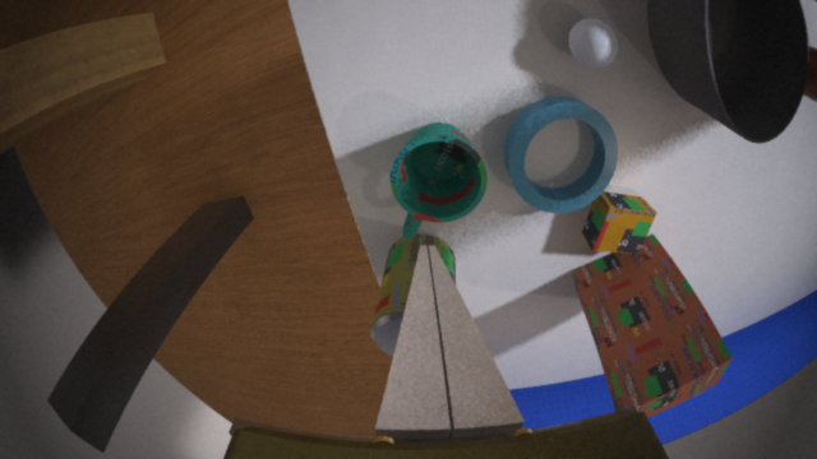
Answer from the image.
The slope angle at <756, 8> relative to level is 85°.
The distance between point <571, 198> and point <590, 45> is 13.6 cm.
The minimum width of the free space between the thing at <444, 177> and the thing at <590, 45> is 11.1 cm.
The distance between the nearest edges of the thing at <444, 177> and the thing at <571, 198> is 2.6 cm.
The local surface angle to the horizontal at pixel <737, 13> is 0°.
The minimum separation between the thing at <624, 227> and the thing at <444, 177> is 12.9 cm.
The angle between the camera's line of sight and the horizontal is 55°.
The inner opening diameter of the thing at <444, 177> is 6.2 cm.
